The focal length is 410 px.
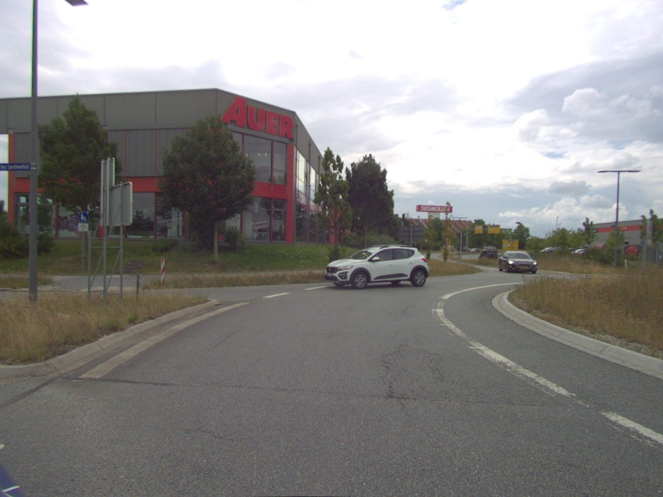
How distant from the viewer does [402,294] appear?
46.7ft

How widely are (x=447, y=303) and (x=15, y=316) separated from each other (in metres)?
9.89

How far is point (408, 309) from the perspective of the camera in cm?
1033

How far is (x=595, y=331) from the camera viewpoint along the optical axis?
698cm

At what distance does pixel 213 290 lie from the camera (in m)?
16.1

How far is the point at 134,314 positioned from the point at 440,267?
12.0m

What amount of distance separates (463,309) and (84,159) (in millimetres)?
22545

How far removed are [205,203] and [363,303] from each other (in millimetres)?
12487

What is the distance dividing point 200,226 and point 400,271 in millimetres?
15096

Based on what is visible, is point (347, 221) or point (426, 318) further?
point (347, 221)

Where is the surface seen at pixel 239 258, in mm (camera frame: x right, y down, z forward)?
(-5769, 592, 25452)

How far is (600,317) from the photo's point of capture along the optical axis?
731 cm

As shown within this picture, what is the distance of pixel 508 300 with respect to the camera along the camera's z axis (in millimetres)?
11409

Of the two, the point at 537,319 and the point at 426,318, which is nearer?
the point at 537,319

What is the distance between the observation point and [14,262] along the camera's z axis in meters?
23.1

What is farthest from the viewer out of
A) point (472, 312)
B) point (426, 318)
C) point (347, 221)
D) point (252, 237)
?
point (252, 237)

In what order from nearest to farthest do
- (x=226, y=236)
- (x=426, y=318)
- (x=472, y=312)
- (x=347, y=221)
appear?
1. (x=426, y=318)
2. (x=472, y=312)
3. (x=347, y=221)
4. (x=226, y=236)

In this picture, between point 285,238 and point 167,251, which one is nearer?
point 167,251

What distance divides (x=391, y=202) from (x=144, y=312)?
2609 cm

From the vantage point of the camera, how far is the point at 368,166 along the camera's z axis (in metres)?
33.2

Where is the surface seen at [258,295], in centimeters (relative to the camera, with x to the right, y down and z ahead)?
(-247, 156, 1389)

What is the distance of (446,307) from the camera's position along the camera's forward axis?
10803 millimetres

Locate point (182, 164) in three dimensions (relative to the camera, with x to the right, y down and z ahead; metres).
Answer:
(-7.91, -4.32, 21.43)
